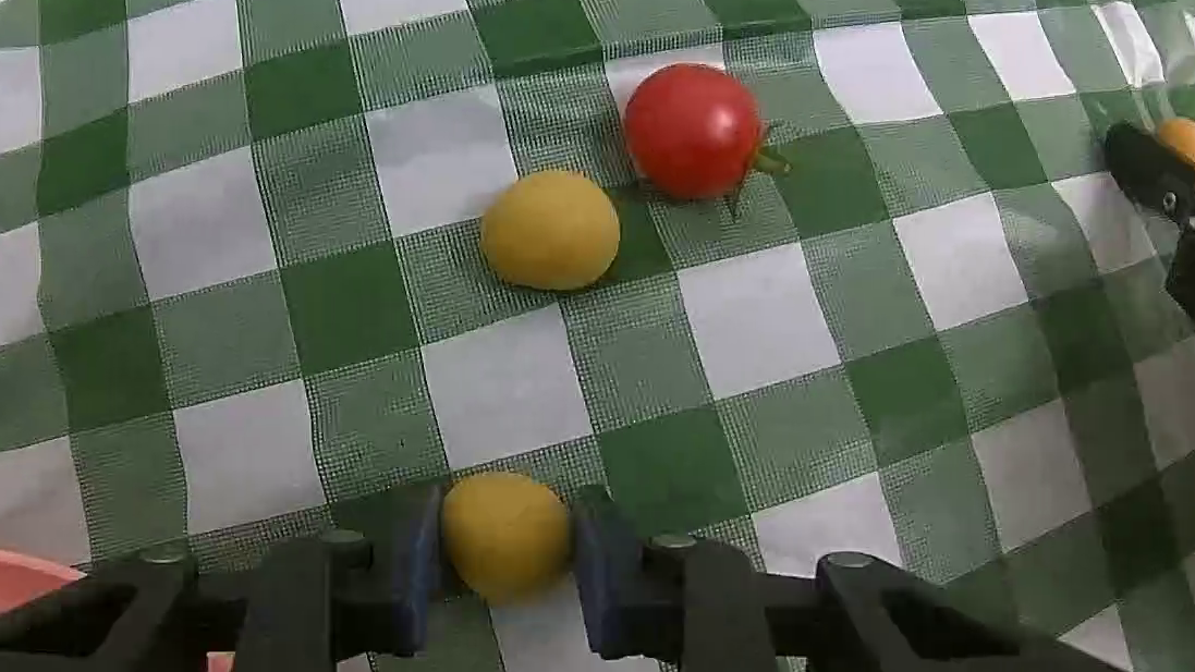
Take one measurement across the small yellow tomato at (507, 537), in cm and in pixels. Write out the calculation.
True span ≈ 2.3 cm
Endpoints: (503, 471), (512, 602)
Apparent span = √((512 − 503)² + (602 − 471)²) = 131 px
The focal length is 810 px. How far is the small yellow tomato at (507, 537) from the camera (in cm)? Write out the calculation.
Distance from the camera = focal length × true span / apparent span = 810 × 2.3 / 131 = 14.2 cm
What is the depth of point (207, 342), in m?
0.179
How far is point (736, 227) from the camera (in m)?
0.188
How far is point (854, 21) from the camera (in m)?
0.205
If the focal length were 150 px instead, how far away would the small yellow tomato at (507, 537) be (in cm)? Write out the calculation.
Distance from the camera = focal length × true span / apparent span = 150 × 2.3 / 131 = 2.6 cm
